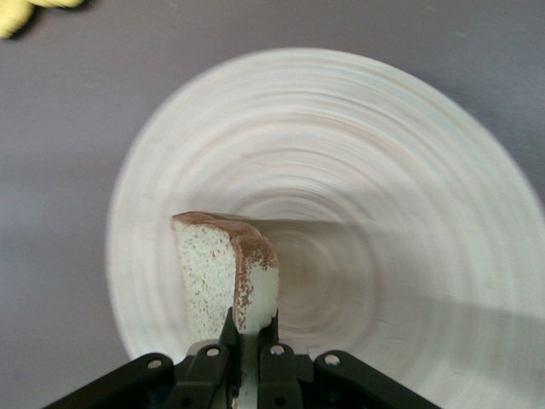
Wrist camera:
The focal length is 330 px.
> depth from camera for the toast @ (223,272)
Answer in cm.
It's roughly 17.9 cm from the lens.
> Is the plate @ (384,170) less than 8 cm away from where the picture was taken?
no
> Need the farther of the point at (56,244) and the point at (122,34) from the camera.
The point at (56,244), I'd say.
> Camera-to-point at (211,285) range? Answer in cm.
It's about 19.1 cm away.
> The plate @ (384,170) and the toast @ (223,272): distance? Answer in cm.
10.8 cm
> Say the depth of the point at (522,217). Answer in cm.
It's 15.4 cm away.
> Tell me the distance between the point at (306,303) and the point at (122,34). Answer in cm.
Around 28.2 cm, point to point.
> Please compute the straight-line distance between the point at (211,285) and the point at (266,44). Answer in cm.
Roughly 17.3 cm.
